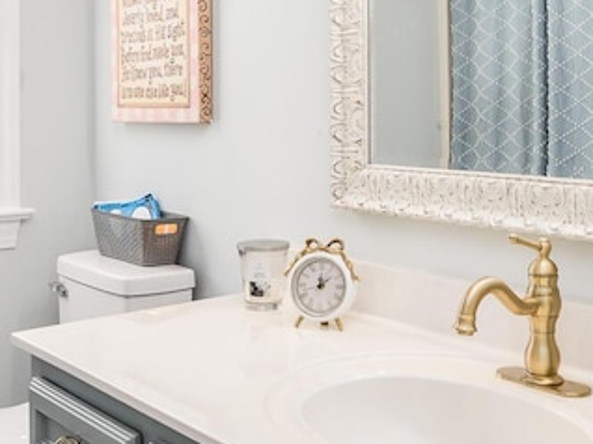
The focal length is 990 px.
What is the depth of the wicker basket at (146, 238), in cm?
244.9
